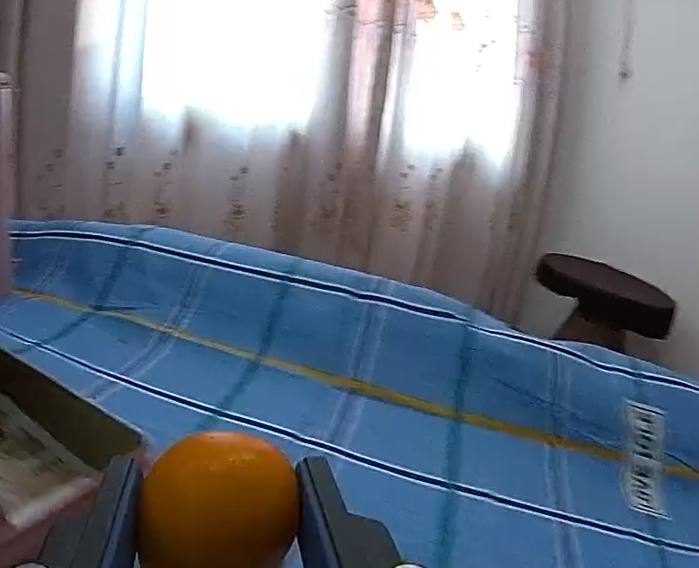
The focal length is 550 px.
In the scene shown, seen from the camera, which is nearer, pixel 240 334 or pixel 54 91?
pixel 240 334

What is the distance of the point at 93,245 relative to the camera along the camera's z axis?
1.607ft

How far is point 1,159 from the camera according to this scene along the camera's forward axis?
16.26 inches

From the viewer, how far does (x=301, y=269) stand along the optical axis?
47.1 cm

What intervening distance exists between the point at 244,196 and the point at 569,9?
6.430 ft

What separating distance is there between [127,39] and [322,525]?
116.0 cm

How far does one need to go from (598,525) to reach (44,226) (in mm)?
582

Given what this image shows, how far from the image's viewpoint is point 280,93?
1.358 meters

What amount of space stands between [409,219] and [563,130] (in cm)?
114.1

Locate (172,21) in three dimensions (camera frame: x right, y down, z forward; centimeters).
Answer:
(-35.5, -58.9, 107.2)

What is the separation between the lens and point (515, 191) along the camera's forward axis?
2.255m

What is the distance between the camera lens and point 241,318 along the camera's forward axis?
440 millimetres

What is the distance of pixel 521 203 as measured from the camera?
2.363 meters

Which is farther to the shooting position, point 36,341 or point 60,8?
point 60,8

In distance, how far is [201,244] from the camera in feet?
1.619

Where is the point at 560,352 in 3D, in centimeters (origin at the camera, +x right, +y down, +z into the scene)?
(16.9, 4.9, 41.2)

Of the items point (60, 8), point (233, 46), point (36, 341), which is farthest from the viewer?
point (233, 46)

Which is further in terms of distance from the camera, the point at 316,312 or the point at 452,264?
the point at 452,264

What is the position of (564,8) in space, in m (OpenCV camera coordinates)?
(1.038, -1.224, 2.138)

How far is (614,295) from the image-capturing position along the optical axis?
1846mm

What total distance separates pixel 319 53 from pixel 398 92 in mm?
316

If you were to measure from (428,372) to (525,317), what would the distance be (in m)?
2.231

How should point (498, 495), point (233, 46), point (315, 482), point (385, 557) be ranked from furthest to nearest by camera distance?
point (233, 46) > point (498, 495) > point (315, 482) > point (385, 557)
